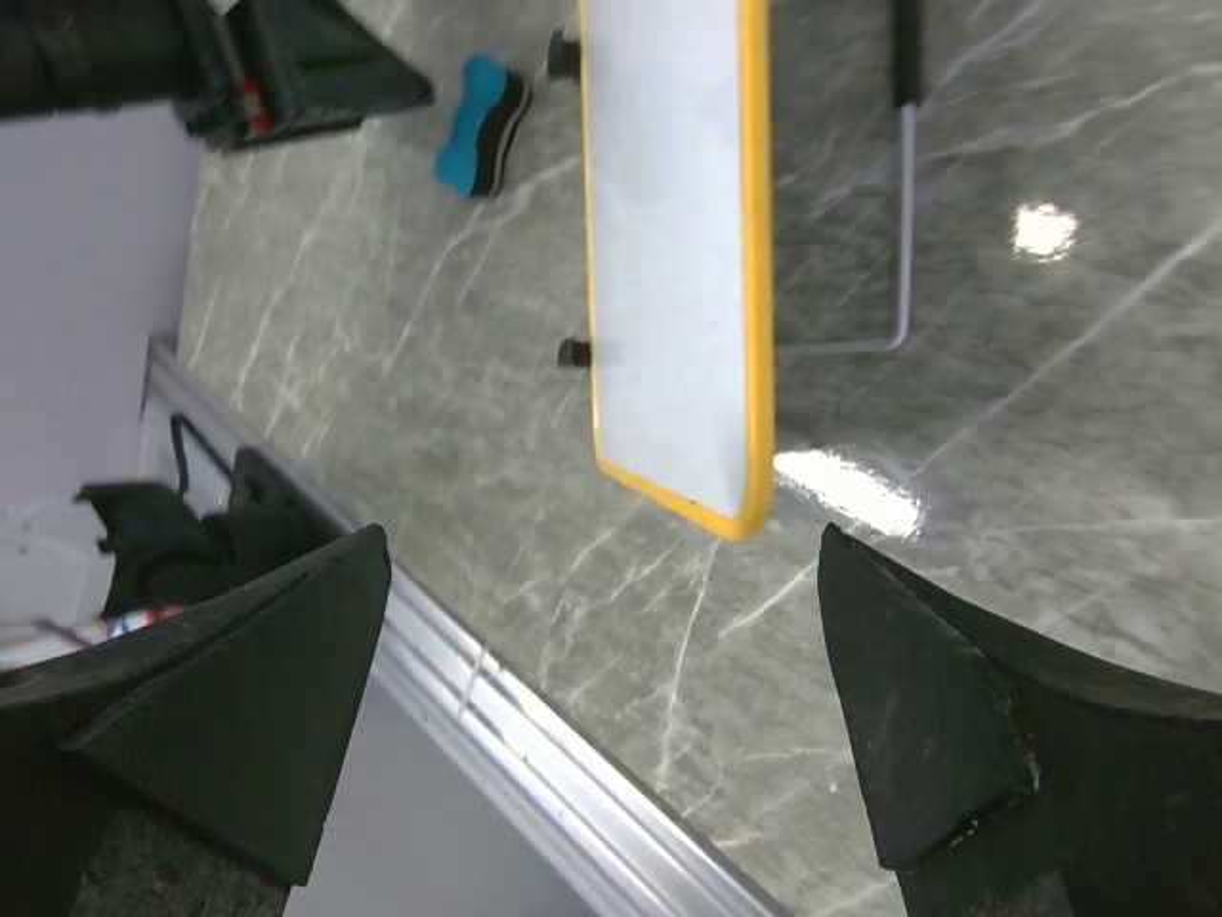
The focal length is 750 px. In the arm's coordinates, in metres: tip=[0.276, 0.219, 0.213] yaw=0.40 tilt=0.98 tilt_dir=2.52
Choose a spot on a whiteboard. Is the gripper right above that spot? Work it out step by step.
Whiteboard: pixel (673, 67)
Where the gripper would land: (729, 515)
Gap right in the picture ≈ -0.035 m
Gap up in the picture ≈ 0.125 m
Picture right, in the arm's axes = (cos(yaw), sin(yaw)) = (cos(0.40), sin(0.40)) = (0.921, 0.389)
Picture up, in the arm's axes = (-sin(yaw), cos(yaw)) = (-0.389, 0.921)
Move = gap right × picture right + gap up × picture up = -0.035 × (0.921, 0.389) + 0.125 × (-0.389, 0.921) = (-0.081, 0.102) m
New position = tip + move = (0.276, 0.219) + (-0.081, 0.102) = (0.195, 0.321) m
Distance to move = √((-0.081)² + 0.102²) = 0.130 m
Lined up (within 0.02 m)? 0.130 ≥ 0.02, so no
